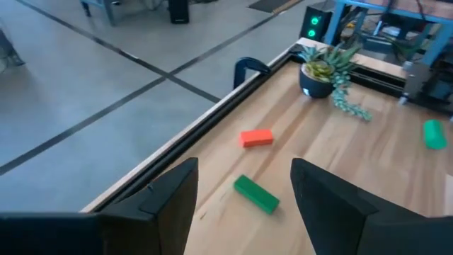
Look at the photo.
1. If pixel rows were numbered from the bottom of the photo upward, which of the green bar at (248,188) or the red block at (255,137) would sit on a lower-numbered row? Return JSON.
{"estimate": "the green bar"}
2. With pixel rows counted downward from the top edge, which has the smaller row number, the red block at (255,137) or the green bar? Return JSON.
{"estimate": "the red block"}
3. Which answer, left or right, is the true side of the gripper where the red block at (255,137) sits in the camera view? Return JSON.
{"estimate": "right"}
